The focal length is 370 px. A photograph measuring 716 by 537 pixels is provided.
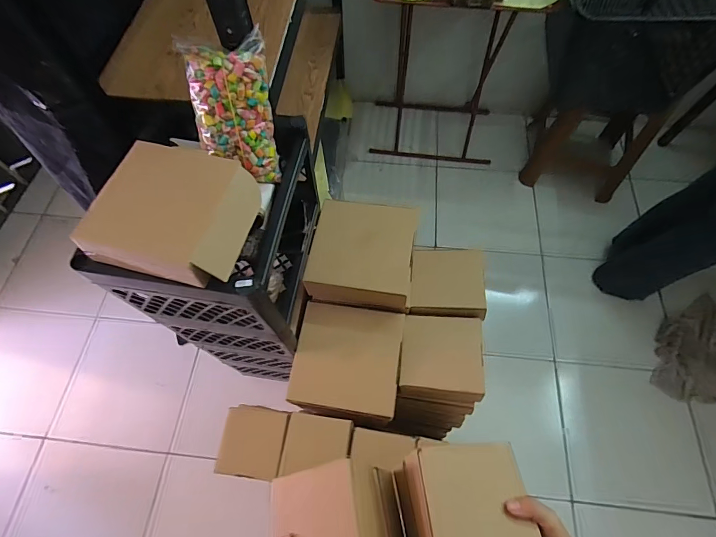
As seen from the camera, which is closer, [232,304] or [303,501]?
[303,501]

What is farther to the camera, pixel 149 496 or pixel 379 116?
pixel 379 116

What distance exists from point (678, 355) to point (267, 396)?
1.46 meters

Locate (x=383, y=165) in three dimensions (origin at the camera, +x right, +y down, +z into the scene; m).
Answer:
(0.122, -0.487, 1.759)

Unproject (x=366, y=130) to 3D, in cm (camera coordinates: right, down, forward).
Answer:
(3.8, -65.1, 175.3)

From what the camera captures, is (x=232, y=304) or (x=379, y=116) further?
(x=379, y=116)

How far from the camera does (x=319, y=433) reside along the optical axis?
2.167 ft

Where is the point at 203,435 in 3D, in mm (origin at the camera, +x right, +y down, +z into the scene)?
(-531, 573, 1282)

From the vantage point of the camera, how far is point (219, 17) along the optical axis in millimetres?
486

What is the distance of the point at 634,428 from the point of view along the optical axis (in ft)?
4.28

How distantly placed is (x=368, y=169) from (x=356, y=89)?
0.41 metres

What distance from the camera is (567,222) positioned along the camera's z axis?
1.56 meters

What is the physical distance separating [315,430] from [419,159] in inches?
54.84

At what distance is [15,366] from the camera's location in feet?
5.10

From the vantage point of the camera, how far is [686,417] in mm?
1246

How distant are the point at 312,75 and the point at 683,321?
1518 mm

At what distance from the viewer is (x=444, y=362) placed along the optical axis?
2.469 ft

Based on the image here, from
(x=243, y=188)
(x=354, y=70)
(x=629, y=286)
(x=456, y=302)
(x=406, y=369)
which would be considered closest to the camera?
(x=243, y=188)

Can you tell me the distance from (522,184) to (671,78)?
585 mm

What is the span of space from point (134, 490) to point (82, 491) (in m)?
0.17

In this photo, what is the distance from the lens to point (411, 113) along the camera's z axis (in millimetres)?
1741

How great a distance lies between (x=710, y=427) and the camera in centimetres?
126.0

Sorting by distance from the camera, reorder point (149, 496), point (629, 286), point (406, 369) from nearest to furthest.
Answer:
1. point (406, 369)
2. point (149, 496)
3. point (629, 286)
